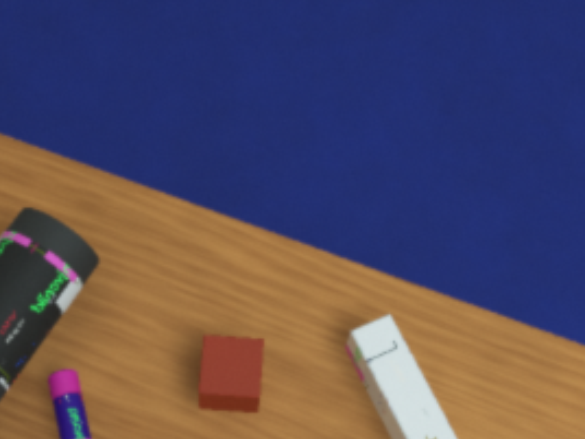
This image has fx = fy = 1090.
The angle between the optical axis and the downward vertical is 25°.
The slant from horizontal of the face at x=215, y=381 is 1°.
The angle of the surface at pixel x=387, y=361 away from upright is 90°.
